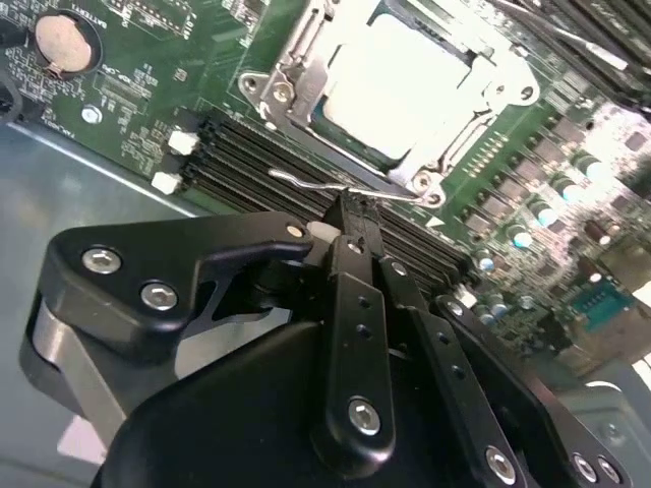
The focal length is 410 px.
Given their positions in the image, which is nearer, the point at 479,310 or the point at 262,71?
the point at 262,71

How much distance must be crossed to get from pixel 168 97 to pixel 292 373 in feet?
0.448

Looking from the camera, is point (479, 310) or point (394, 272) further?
point (479, 310)

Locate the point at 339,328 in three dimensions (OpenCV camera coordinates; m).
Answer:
(0.003, 0.017, 0.079)

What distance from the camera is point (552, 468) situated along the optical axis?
78 millimetres

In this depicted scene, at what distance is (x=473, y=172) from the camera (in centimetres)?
17.7

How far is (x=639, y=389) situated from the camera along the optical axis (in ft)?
0.592

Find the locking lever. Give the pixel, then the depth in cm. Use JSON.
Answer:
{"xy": [304, 185], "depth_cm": 18.1}

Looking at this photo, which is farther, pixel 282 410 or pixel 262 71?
pixel 262 71

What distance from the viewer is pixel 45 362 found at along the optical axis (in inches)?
2.92

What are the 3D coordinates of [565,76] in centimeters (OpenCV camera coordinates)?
(9.3, -6.4, 15.4)

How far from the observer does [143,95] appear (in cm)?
16.4

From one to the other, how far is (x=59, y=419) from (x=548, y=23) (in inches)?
12.73

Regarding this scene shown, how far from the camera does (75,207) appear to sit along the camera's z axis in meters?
0.171

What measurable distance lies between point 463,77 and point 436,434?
128 millimetres

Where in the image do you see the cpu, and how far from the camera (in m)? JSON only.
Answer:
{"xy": [408, 87], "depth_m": 0.152}

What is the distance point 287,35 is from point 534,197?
128 millimetres

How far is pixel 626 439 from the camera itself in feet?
0.540

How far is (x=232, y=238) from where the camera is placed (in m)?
0.095
